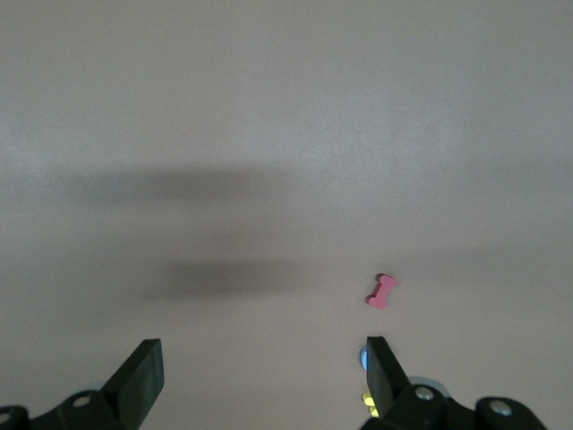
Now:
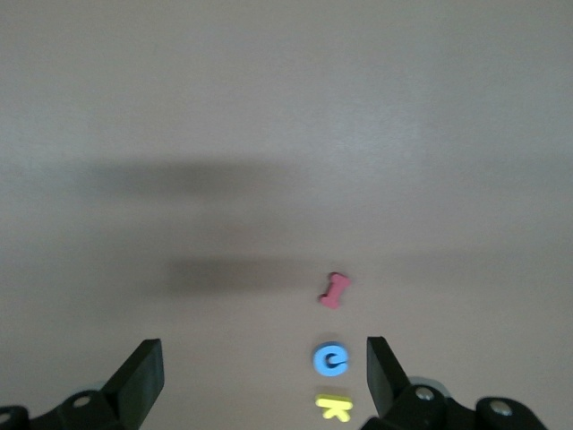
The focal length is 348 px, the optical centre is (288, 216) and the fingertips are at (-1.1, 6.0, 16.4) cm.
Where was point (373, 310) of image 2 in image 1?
[420, 310]
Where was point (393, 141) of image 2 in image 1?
[438, 146]
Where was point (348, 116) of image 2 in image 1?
[395, 123]
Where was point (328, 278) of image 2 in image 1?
[375, 279]
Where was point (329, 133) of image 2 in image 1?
[376, 140]
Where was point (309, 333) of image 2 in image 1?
[356, 333]
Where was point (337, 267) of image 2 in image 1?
[383, 268]
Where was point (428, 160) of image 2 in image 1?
[471, 164]
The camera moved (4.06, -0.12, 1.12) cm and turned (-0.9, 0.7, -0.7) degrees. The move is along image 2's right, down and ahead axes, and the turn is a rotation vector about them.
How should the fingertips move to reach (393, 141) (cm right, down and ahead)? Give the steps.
In image 1: (438, 146)
Lens distortion: small
Corrected for the turn = (438, 146) rotated by (0.9, -0.7, 0.7) degrees = (434, 142)
Shift in x = 434 − 393 = 41 px
Pixels from centre = 434 − 288 = 146 px
Depth = (focal length × move right − pixels from centre × move ahead) / shift = (348 × 4.06 − 146 × 1.12) / 41 = (1412.88 − 163.52) / 41 = 1249.36 / 41 = 30.5 cm
Right of the camera = (x − centre x) × depth / focal length = (393 − 288) × 30.5 / 348 = 9.2 cm
Down from the camera = (y − centre y) × depth / focal length = (141 − 216) × 30.5 / 348 = -6.6 cm
Offset = (right, down, depth) − fingertips = (9.2, -6.6, 30.5) − (-1.1, 6.0, 16.4) = (10.3, -12.6, 14.1) cm
Between the fingers? no
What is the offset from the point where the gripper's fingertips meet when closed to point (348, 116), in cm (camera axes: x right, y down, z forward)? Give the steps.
In image 1: (395, 123)
Lens distortion: small
Corrected for the turn = (395, 123) rotated by (0.9, -0.7, 0.7) degrees = (392, 119)
Shift in x = 392 − 348 = 44 px
Pixels from centre = 392 − 288 = 104 px
Depth = (focal length × move right − pixels from centre × move ahead) / shift = (348 × 4.06 − 104 × 1.12) / 44 = (1412.88 − 116.48) / 44 = 1296.4 / 44 = 29.5 cm
Right of the camera = (x − centre x) × depth / focal length = (348 − 288) × 29.5 / 348 = 5.1 cm
Down from the camera = (y − centre y) × depth / focal length = (116 − 216) × 29.5 / 348 = -8.5 cm
Offset = (right, down, depth) − fingertips = (5.1, -8.5, 29.5) − (-1.1, 6.0, 16.4) = (6.2, -14.5, 13.1) cm
Between the fingers? no
